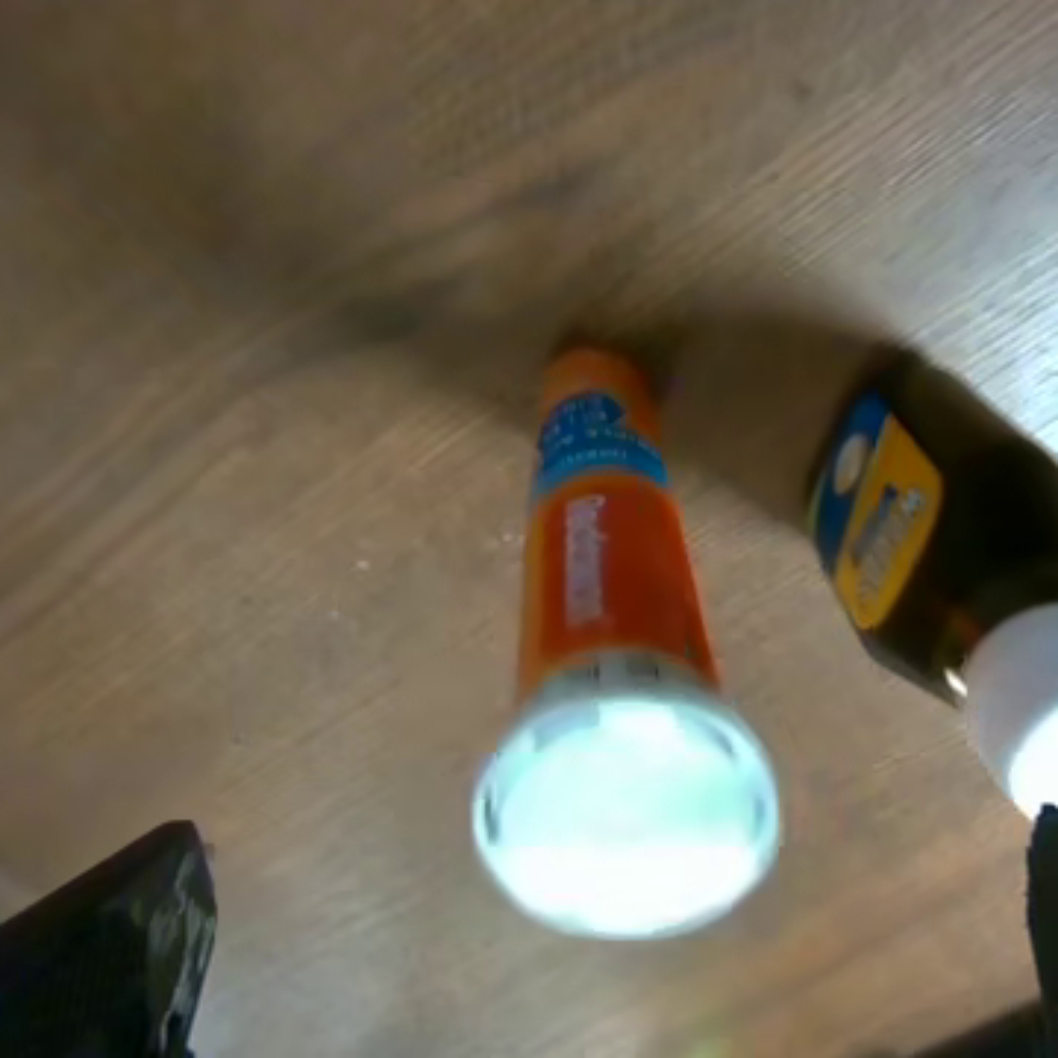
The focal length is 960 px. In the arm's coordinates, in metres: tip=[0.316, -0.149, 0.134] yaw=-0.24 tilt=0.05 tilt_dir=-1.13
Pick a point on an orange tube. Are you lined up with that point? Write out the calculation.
Orange tube: at (598, 574)
Where the gripper would land: (578, 811)
Error right in the image ≈ 0.003 m
Error up in the image ≈ 0.012 m
Image right, in the arm's axes = (cos(yaw), sin(yaw)) = (cos(-0.24), sin(-0.24)) = (0.971, -0.238)
Image up, in the arm's axes = (-sin(yaw), cos(yaw)) = (0.238, 0.971)
Move = error right × image right + error up × image up = 0.003 × (0.971, -0.238) + 0.012 × (0.238, 0.971) = (0.006, 0.011) m
New position = tip + move = (0.316, -0.149) + (0.006, 0.011) = (0.322, -0.138) m
Distance to move = √(0.006² + 0.011²) = 0.013 m
Lined up (within 0.02 m)? 0.013 < 0.02, so yes
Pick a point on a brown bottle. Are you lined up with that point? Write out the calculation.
Brown bottle: at (959, 559)
Where the gripper would land: (578, 811)
Error right in the image ≈ 0.065 m
Error up in the image ≈ -0.003 m
Image right, in the arm's axes = (cos(yaw), sin(yaw)) = (cos(-0.24), sin(-0.24)) = (0.971, -0.238)
Image up, in the arm's axes = (-sin(yaw), cos(yaw)) = (0.238, 0.971)
Move = error right × image right + error up × image up = 0.065 × (0.971, -0.238) + (-0.003) × (0.238, 0.971) = (0.062, -0.018) m
New position = tip + move = (0.316, -0.149) + (0.062, -0.018) = (0.378, -0.167) m
Distance to move = √(0.062² + (-0.018)²) = 0.065 m
Lined up (within 0.02 m)? 0.065 ≥ 0.02, so no
